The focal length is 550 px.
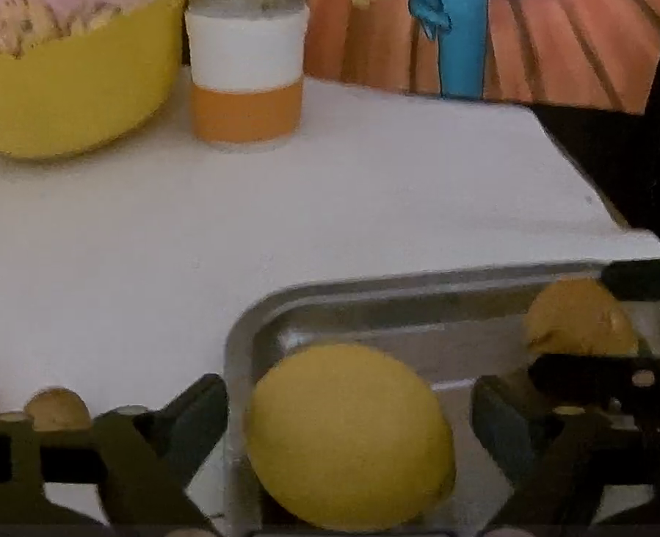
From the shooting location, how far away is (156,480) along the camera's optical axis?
0.252 ft

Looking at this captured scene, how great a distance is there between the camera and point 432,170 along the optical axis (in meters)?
0.35

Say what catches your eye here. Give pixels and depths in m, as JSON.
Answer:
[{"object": "white desk", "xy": [271, 213], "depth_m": 0.303}, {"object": "big yellow fruit", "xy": [349, 438], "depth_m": 0.128}, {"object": "yellow bowl", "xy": [66, 87], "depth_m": 0.288}, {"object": "metal tray", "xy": [418, 312], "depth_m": 0.233}]

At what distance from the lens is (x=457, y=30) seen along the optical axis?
65.9 cm

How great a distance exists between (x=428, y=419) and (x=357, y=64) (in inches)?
25.09

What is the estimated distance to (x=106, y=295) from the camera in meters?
0.24

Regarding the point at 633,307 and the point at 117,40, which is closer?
the point at 633,307

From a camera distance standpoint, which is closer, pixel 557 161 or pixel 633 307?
pixel 633 307

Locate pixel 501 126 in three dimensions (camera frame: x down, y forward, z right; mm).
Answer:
(-116, 419, 139)

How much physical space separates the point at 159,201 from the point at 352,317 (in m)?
0.15

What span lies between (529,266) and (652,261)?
0.211 ft

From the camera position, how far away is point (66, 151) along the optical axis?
33.1cm

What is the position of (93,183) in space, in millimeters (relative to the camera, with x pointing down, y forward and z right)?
(-53, 322, -151)

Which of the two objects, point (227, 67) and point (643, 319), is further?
point (227, 67)

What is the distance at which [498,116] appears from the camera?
0.44m

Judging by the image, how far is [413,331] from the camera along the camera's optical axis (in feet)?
0.75

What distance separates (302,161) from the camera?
1.154ft

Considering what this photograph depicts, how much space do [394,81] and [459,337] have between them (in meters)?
0.56
